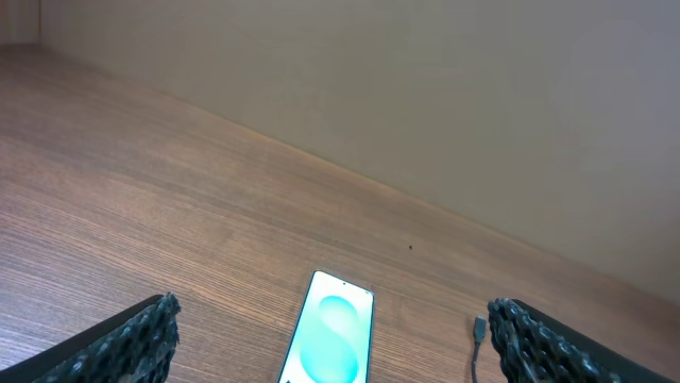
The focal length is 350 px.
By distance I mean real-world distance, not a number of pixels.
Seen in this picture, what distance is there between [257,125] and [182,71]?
0.499 feet

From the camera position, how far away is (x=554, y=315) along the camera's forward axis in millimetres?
483

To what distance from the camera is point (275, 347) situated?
0.915 feet

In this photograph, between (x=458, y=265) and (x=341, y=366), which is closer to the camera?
(x=341, y=366)

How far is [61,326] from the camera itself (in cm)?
23.1

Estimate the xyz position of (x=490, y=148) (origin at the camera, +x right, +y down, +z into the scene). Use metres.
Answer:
(0.258, -0.076, 0.592)

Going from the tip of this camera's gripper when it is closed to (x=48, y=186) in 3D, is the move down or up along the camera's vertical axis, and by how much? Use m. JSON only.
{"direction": "up", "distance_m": 0.039}

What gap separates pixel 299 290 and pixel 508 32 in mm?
474

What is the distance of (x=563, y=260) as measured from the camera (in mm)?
661

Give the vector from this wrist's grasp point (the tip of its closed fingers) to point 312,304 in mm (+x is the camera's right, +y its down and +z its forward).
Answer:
(-25, 72, 228)

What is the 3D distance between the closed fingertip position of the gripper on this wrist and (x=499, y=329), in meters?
0.048

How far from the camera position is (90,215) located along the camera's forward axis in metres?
0.319

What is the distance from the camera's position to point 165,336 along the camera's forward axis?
94 millimetres

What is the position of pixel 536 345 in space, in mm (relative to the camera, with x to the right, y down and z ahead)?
(47, 37, 83)

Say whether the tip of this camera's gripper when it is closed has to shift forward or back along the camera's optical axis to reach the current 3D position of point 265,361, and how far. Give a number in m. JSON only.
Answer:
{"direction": "forward", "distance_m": 0.171}

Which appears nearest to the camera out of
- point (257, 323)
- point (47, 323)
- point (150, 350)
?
point (150, 350)

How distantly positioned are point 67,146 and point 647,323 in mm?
891

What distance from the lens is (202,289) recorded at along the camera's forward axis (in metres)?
0.298

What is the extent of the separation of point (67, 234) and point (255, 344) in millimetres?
187

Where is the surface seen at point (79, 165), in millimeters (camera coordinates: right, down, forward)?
(-283, -29, 369)

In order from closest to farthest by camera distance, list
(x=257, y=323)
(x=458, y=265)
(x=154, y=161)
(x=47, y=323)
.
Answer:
(x=47, y=323), (x=257, y=323), (x=154, y=161), (x=458, y=265)

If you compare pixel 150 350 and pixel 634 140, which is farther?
pixel 634 140

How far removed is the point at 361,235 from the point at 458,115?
0.271 meters

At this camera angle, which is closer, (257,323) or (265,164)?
(257,323)

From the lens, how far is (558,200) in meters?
0.623

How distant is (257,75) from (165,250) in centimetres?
35.8

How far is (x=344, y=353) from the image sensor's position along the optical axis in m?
0.291
